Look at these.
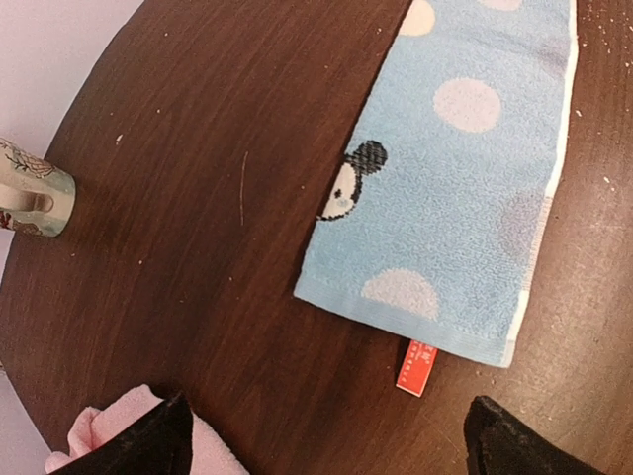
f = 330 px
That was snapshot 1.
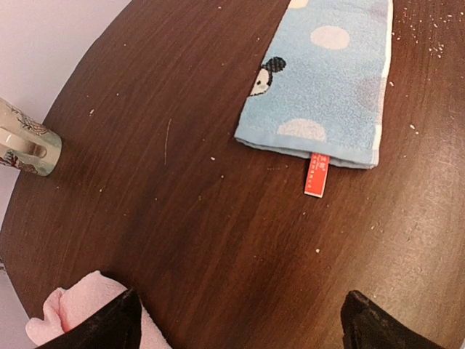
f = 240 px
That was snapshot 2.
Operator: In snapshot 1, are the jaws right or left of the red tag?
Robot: left
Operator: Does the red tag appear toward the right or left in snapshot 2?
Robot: right
